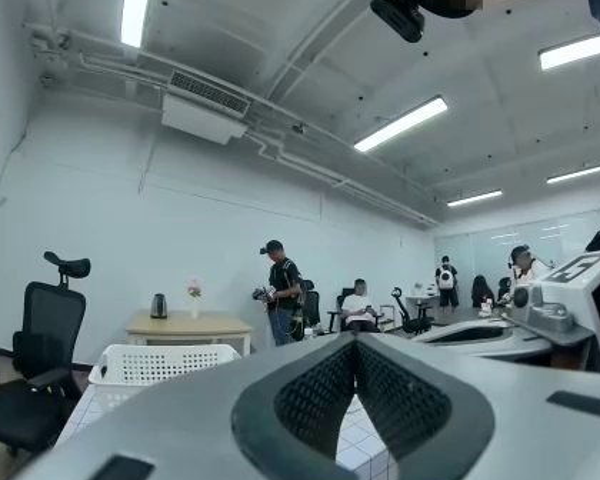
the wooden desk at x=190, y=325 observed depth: 180 cm
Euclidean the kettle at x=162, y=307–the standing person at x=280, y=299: 121 cm
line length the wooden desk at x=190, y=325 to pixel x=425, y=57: 363 cm
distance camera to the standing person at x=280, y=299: 248 cm
